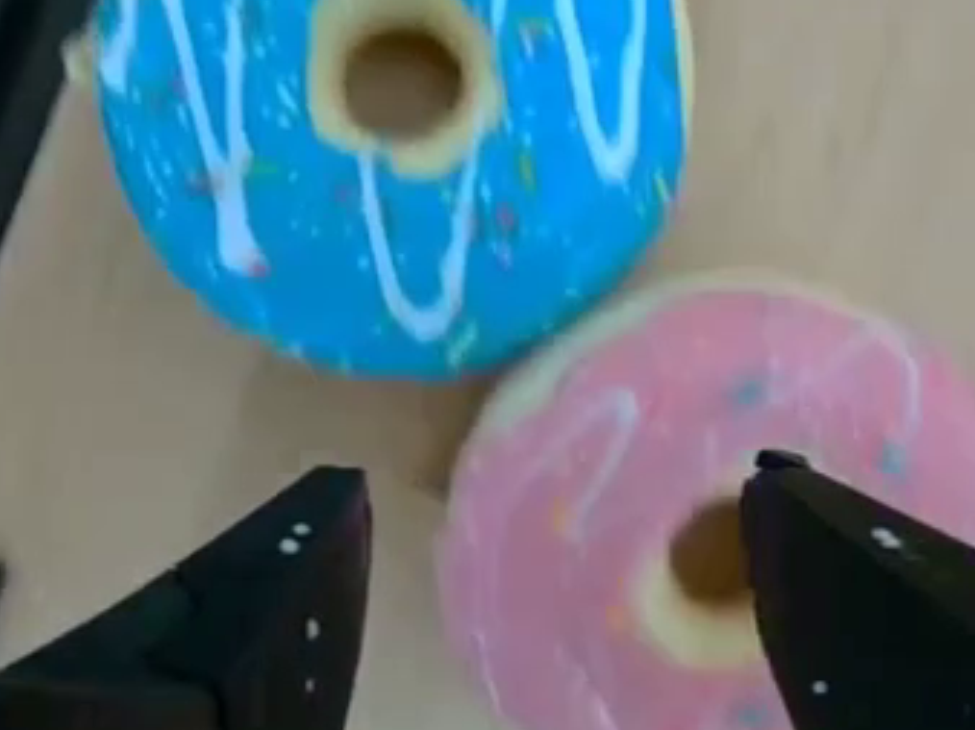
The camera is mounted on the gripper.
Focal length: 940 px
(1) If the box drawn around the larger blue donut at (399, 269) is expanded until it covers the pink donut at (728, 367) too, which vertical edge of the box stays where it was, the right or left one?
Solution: Left.
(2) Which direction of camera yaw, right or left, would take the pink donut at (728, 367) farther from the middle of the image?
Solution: Left.
